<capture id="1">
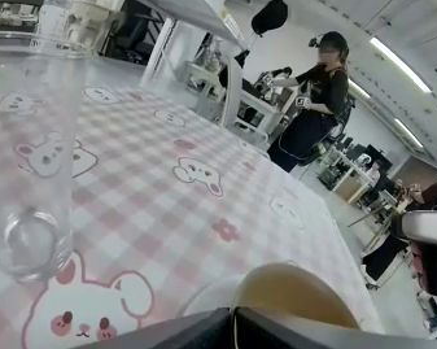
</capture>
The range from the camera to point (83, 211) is 6.1 inches.
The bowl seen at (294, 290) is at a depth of 5.0 inches.
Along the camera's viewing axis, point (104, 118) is 12.3 inches out.
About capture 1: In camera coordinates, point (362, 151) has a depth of 152.5 inches.
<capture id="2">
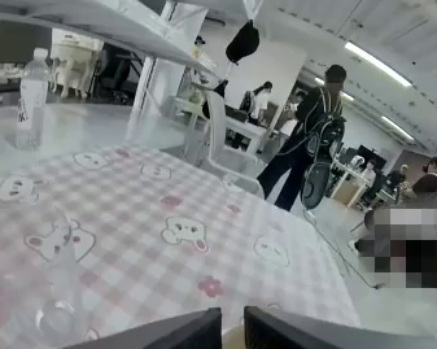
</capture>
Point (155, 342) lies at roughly 2.2 inches from the camera.
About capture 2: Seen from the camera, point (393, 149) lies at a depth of 155.4 inches.
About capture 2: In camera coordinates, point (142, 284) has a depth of 8.1 inches.
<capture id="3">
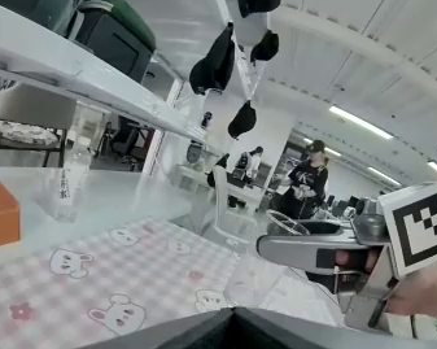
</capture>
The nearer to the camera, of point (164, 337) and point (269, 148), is point (164, 337).
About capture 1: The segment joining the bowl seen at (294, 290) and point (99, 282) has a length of 5.7 inches.
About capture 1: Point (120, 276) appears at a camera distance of 4.8 inches.
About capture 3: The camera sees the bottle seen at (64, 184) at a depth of 16.7 inches.
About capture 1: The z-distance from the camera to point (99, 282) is 4.4 inches.
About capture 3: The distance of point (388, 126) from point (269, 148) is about 104.4 inches.
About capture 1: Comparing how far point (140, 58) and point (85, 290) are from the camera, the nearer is point (85, 290).
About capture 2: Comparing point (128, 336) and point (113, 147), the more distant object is point (113, 147).
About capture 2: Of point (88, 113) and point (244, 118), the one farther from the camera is point (244, 118).
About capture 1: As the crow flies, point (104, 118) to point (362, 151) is 196.4 inches.
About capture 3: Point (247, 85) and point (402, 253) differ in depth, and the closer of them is point (402, 253).
